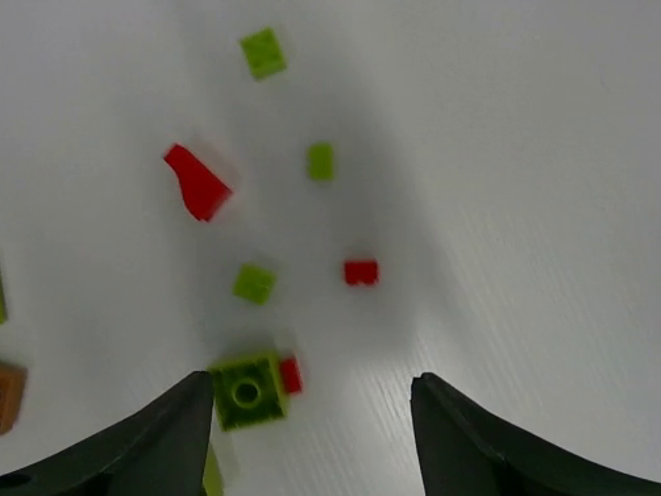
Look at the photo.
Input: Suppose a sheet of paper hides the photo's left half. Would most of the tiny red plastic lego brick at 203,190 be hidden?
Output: yes
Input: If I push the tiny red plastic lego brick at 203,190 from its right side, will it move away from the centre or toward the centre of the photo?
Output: away from the centre
